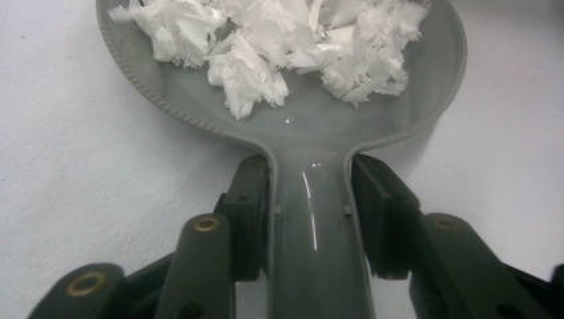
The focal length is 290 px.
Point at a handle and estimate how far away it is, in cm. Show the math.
Pixel: (319, 286)
Endpoints: (270, 233), (359, 233)
Span in the image = 359 - 270 = 89 px
Real span ≈ 2.6 cm
Depth = focal length * real span / span in the image = 290 * 2.6 / 89 = 8.5 cm
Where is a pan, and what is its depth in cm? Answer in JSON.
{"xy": [307, 134], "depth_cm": 13.3}
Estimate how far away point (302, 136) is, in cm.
13.2
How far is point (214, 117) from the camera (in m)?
0.129
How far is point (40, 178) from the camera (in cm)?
11.8
